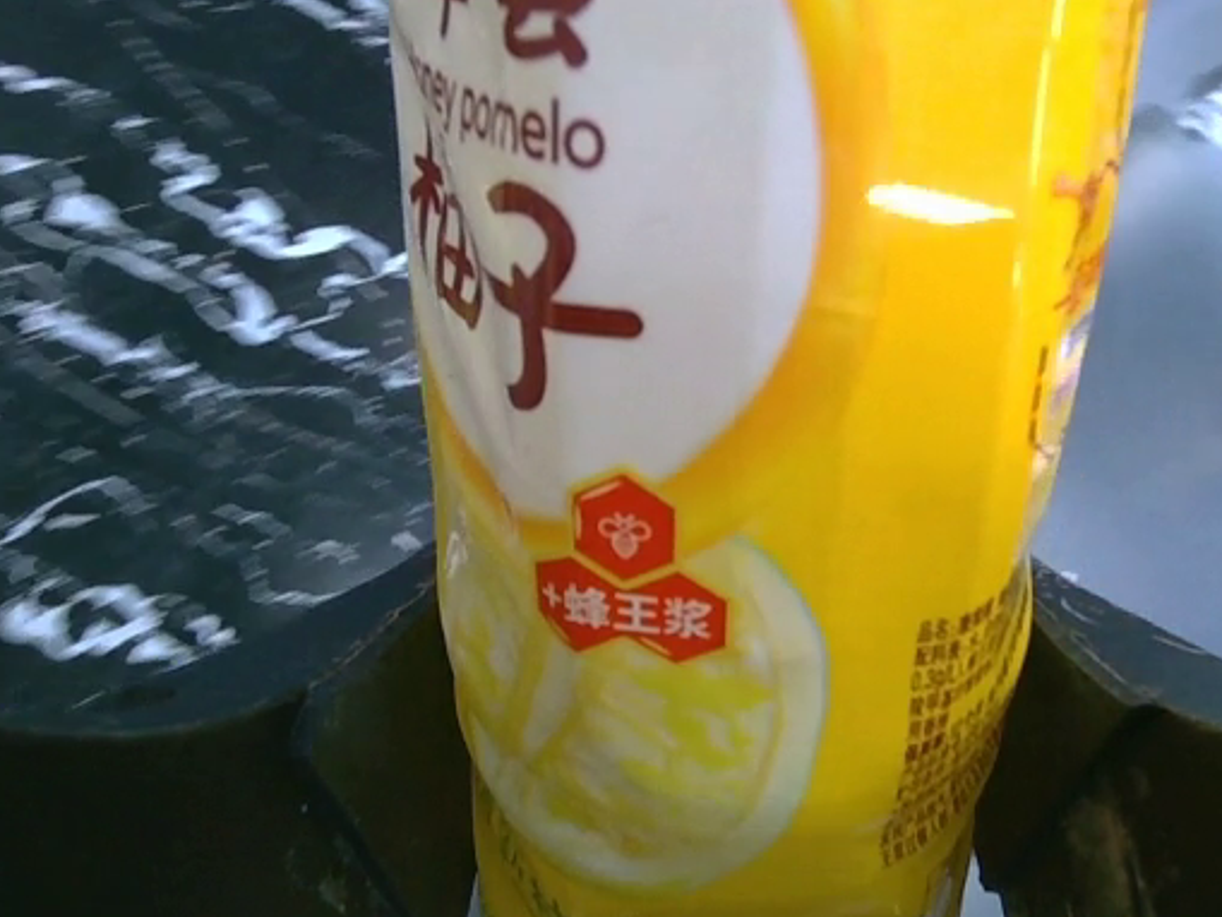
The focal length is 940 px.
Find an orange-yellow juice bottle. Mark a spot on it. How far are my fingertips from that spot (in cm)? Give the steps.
Where the fingertips would meet: pixel (726, 526), depth ≈ 14.9 cm
Orange-yellow juice bottle: pixel (764, 94), depth ≈ 5.8 cm
Ahead = object depth - fingertip depth = 5.8 - 14.9 = -9.1 cm
Right of the fingertips ≈ 0.4 cm
Down from the fingertips ≈ -3.8 cm
Total distance = sqrt(ahead^2 + right^2 + down^2) = sqrt((-9.1)^2 + 0.4^2 + (-3.8)^2) = 9.9 cm
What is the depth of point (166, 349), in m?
0.36
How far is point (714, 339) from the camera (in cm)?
6.3
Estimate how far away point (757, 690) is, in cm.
7.3
